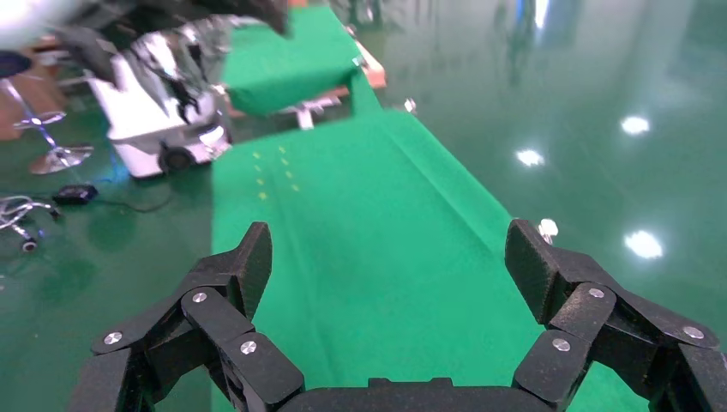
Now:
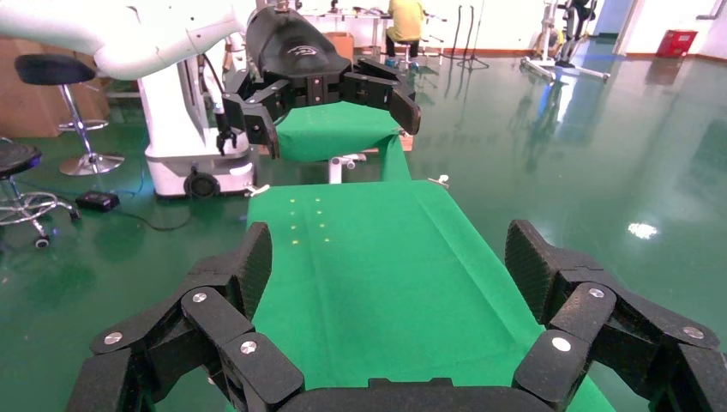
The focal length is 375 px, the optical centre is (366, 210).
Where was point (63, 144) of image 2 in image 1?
[28, 143]
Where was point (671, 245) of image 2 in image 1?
[667, 136]
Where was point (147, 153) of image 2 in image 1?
[110, 136]
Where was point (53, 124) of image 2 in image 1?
[10, 124]
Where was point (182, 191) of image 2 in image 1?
[157, 169]
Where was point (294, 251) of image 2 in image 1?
[264, 208]
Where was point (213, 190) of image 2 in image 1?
[189, 162]
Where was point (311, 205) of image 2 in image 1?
[276, 156]
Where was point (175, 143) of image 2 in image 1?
[137, 121]
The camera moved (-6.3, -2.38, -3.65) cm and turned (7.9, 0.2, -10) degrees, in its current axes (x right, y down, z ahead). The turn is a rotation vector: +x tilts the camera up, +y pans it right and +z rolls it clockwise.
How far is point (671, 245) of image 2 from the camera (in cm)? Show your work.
Match in image 1: (667, 136)
Lens distortion: small
With the camera's turn undone = (667, 136) rotated by (-7.9, -0.2, 10) degrees = (666, 241)
Disparity in x = 666 - 671 = -5 px, too small to triangulate
Depth by eye: about 157.7 cm
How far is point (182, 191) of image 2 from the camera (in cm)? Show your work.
Match in image 1: (157, 169)
Lens distortion: small
With the camera's turn undone = (157, 169) rotated by (-7.9, -0.2, 10) degrees = (164, 185)
Disparity in x = 164 - 182 = -18 px
Pixels from centre = 164 - 366 = -202 px
Depth = (focal length * move right - pixels from centre * move ahead) / disparity = (375 * (-6.3) - (-202) * (-3.65)) / (-18) = (-2362.5 - 737.3) / (-18) = -3099.8 / (-18) = 172.2 cm
